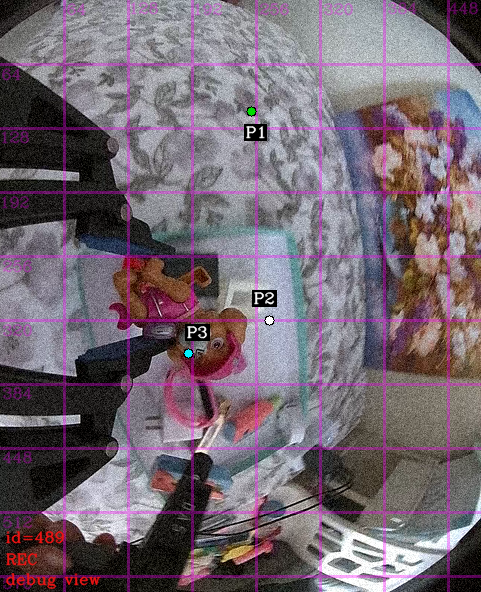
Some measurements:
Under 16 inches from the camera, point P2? yep
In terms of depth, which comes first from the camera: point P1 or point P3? point P3
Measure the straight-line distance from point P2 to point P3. about 7.1 inches
